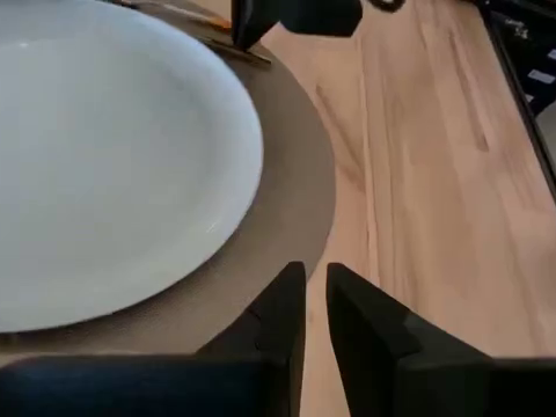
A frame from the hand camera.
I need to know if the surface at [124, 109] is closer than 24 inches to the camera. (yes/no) Yes.
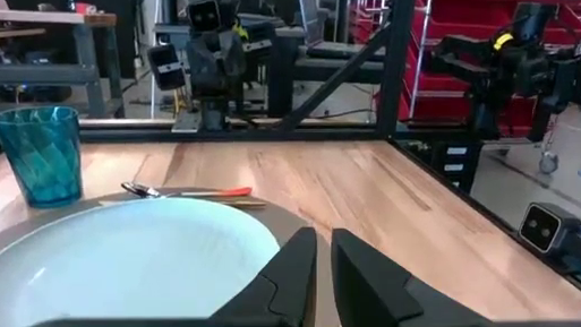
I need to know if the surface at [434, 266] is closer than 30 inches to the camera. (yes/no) Yes.
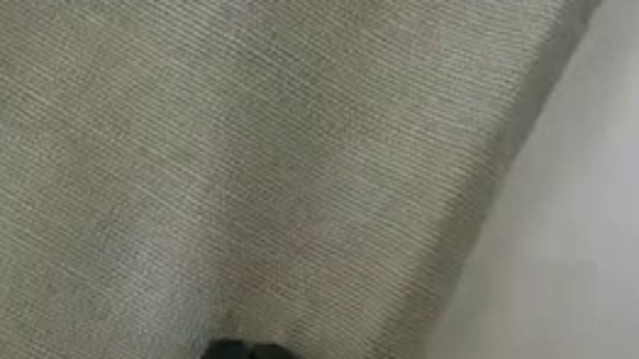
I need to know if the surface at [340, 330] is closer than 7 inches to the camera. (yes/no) Yes.
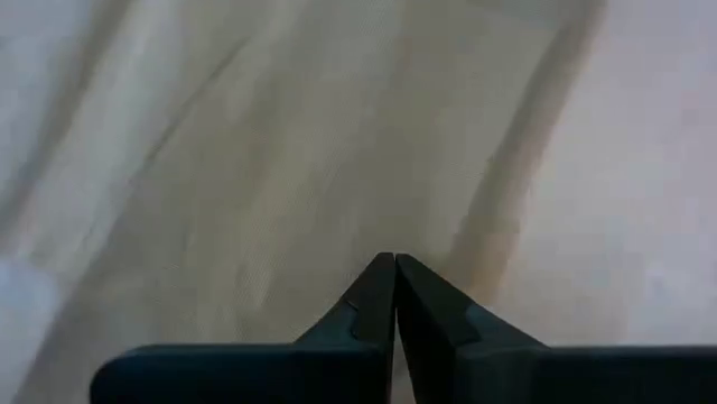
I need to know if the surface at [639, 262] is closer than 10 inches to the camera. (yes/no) Yes.
